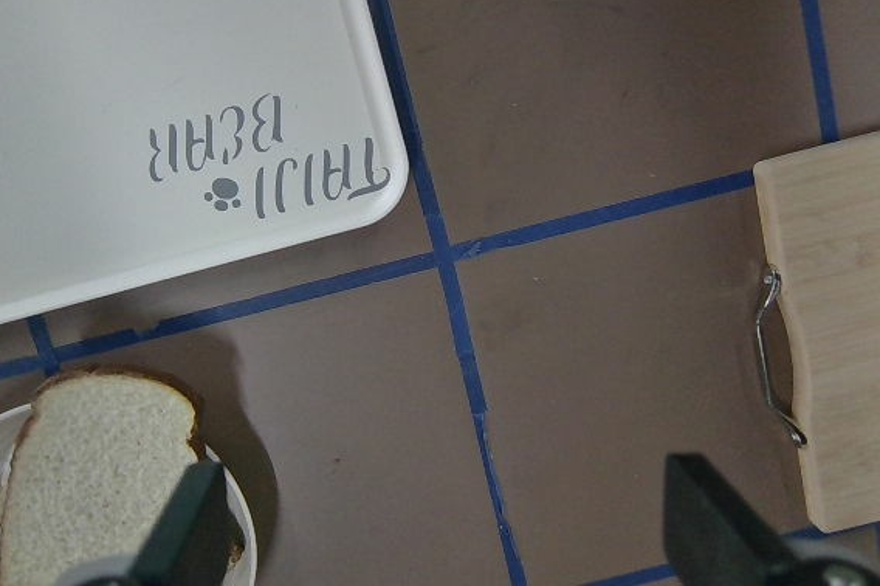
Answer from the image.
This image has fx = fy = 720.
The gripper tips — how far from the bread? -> 29.7 centimeters.
